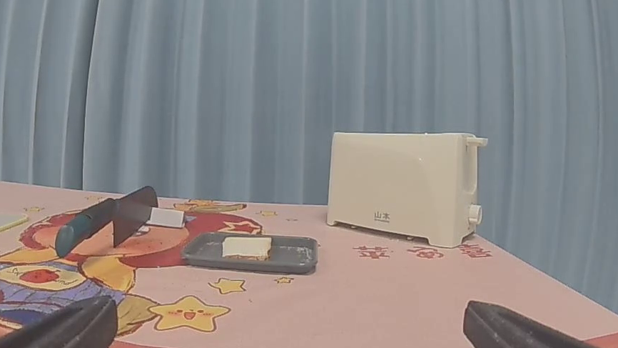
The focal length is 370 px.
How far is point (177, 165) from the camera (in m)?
1.331
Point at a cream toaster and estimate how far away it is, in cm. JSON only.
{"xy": [414, 186], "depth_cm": 51.5}
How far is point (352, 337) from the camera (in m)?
0.258
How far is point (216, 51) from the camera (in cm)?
131.5
